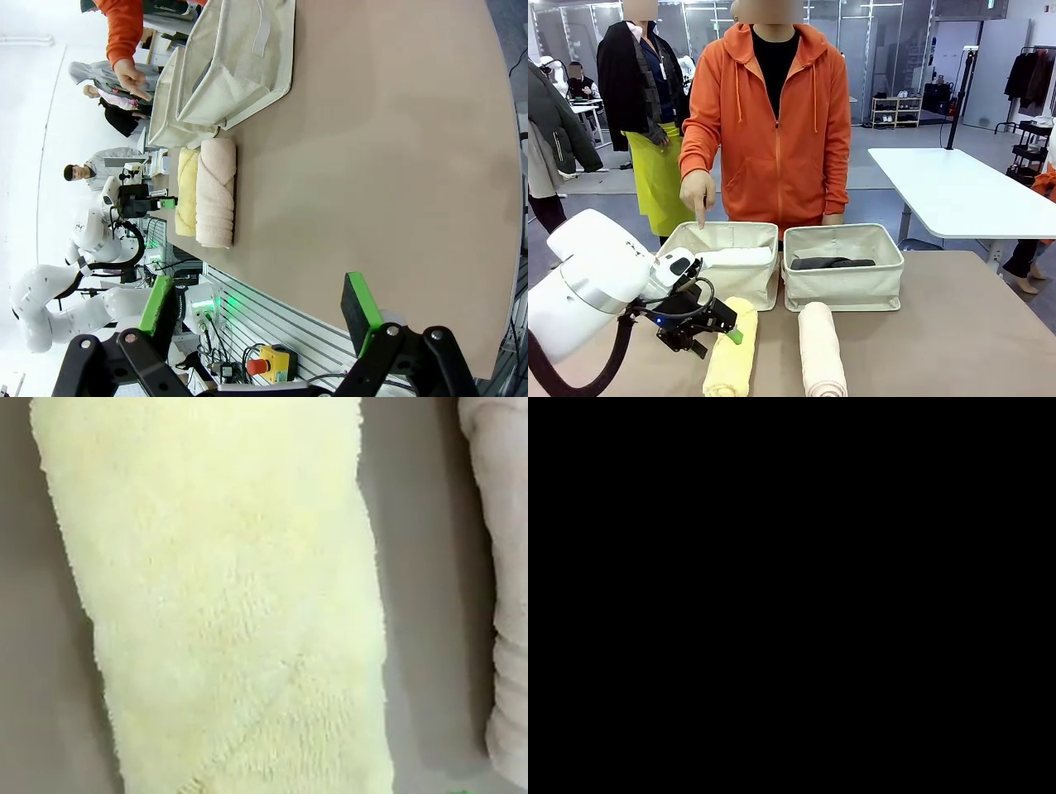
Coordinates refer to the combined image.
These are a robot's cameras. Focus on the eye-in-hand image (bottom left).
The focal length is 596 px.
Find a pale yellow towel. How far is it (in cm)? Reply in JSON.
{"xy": [231, 619], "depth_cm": 12.7}
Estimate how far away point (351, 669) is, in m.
0.143
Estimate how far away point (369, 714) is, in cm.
15.1
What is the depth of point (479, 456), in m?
0.234
